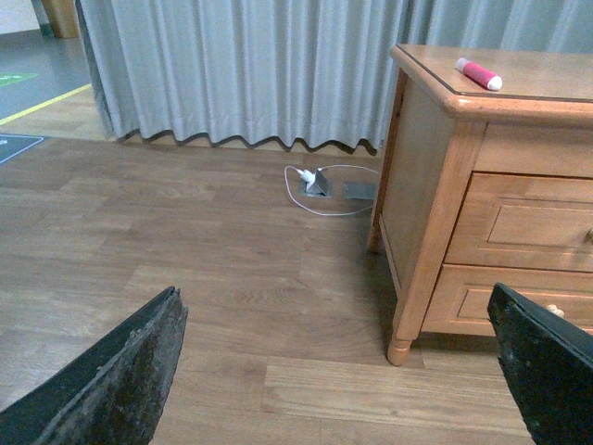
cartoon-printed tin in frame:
No
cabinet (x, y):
x=416, y=186
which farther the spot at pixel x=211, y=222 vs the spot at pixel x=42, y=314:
The spot at pixel x=211, y=222
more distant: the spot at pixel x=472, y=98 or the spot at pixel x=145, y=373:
The spot at pixel x=472, y=98
